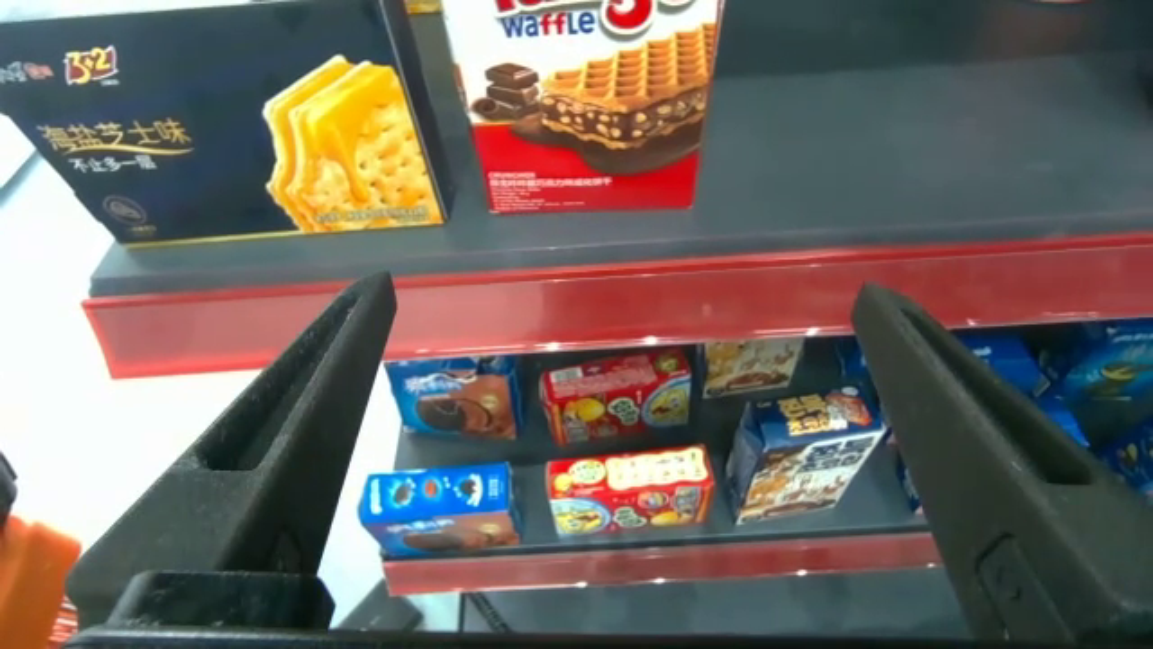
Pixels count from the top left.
If this photo were cropped to just its left half, would most of the red shelf lip at (795, 557) survive the crop?
a. no
b. yes
a
Swinging the camera left or right would put the red shelf lip at (795, 557) farther from the centre of view. Which is it?
a. right
b. left
b
